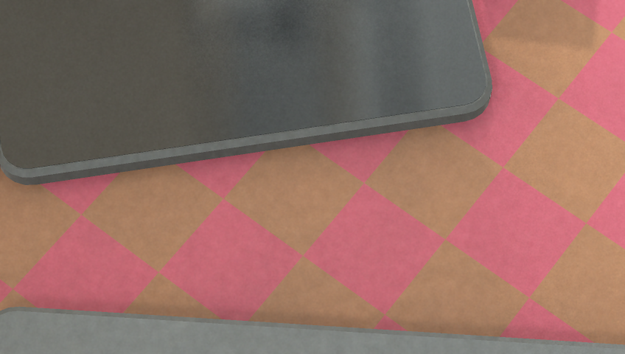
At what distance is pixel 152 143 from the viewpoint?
45.2 cm

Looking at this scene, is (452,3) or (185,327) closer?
(185,327)

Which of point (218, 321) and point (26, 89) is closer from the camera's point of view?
point (218, 321)

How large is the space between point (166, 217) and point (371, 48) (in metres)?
0.077

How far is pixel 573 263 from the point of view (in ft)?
1.465

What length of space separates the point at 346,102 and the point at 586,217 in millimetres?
75

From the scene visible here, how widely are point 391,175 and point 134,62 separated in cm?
8.1

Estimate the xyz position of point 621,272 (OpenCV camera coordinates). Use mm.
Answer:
(86, 26, 446)

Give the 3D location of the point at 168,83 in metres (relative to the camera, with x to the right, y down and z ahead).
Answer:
(-0.041, -0.027, 0.461)

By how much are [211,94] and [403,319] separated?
0.085 metres

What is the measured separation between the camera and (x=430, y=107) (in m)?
0.458

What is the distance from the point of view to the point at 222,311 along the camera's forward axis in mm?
439

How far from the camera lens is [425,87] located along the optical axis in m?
0.461

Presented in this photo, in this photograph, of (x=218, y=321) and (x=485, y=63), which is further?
(x=485, y=63)

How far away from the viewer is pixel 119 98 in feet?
1.504

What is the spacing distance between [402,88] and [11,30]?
0.115 meters

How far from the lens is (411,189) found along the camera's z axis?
0.456 m

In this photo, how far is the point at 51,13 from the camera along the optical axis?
47.0 cm

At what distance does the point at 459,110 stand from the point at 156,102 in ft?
0.284

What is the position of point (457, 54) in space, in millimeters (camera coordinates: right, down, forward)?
(42, -35, 466)

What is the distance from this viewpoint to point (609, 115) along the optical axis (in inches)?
18.39
